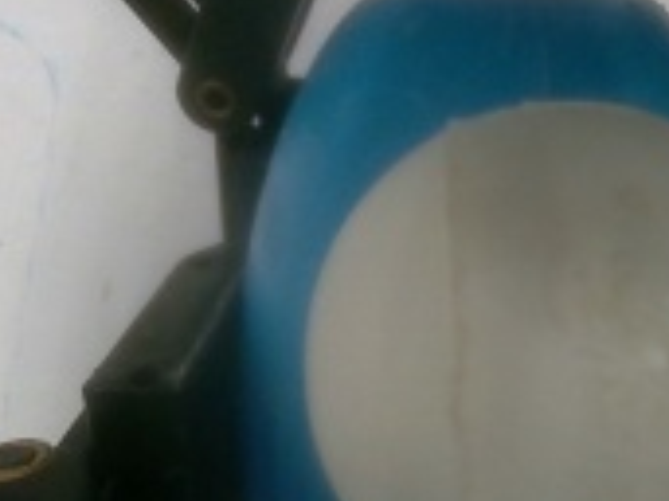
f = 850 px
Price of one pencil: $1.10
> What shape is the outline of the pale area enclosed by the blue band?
It has a rounded, curved outline, like part of a circle or oval.
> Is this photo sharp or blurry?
Blurry and low-detail
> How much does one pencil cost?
$1.10
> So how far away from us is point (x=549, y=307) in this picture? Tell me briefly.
Roughly 2.0 inches.
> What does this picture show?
A blurry close-up shows a blue rounded object with a pale grey area inside it, next to black mechanical gripper parts against a whitish background.
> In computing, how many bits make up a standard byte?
A standard byte is made up of eight bits.
